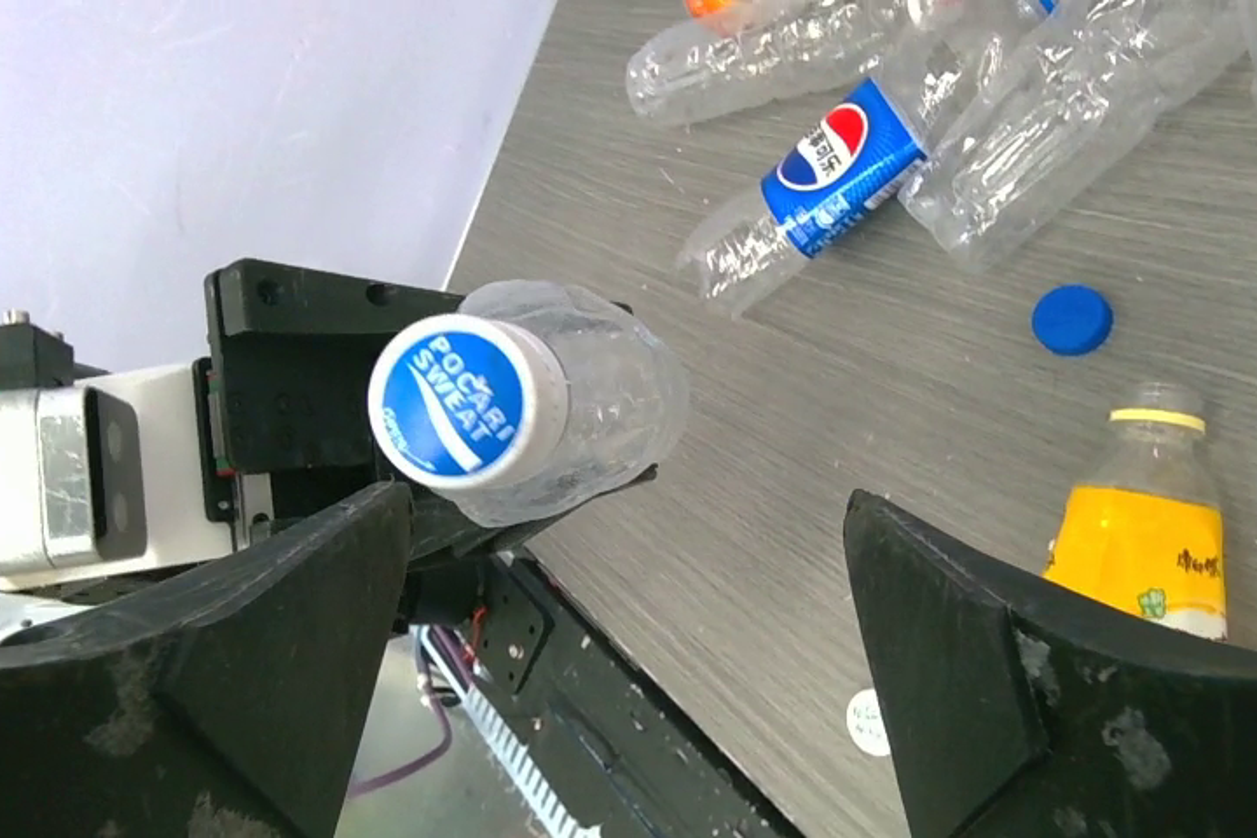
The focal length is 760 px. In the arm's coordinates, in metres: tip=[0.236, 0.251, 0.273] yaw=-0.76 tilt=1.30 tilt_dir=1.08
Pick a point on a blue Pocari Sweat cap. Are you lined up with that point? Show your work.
Blue Pocari Sweat cap: pixel (468, 398)
Spot straight below the gripper: (622, 506)
Gap right in the image ≈ 0.006 m, after correcting for the viewing angle (in raw pixels, the point is left of the landing spot)
Gap up in the image ≈ 0.011 m
Image right, in the arm's axes = (cos(yaw), sin(yaw)) = (cos(-0.76), sin(-0.76)) = (0.725, -0.689)
Image up, in the arm's axes = (-sin(yaw), cos(yaw)) = (0.689, 0.725)
Move = gap right × image right + gap up × image up = 0.006 × (0.725, -0.689) + 0.011 × (0.689, 0.725) = (0.012, 0.004) m
Goal = tip + move = (0.236, 0.251) + (0.012, 0.004) = (0.248, 0.255) m
Distance to move = √(0.012² + 0.004²) = 0.013 m
Lined up (within 0.02 m)? 0.013 < 0.02, so yes
